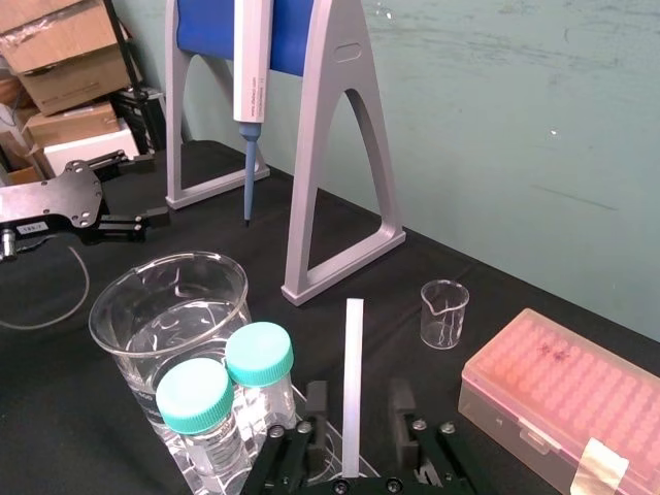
How far is the surface at (245, 230) from where the picture was taken? Use a full sentence. -> Looking through the camera, the surface at (245, 230) is about 52.7 centimetres away.
Which is closest to the camera between the surface at (464, 320) and the surface at (607, 137)? Use a full sentence. -> When the surface at (464, 320) and the surface at (607, 137) are compared by distance to the camera, the closer is the surface at (464, 320).
In terms of depth, which comes first from the camera: the surface at (67, 217) or the rod @ (354, 382)? Use a full sentence. -> Comparing the surface at (67, 217) with the rod @ (354, 382), the nearer to the camera is the rod @ (354, 382).
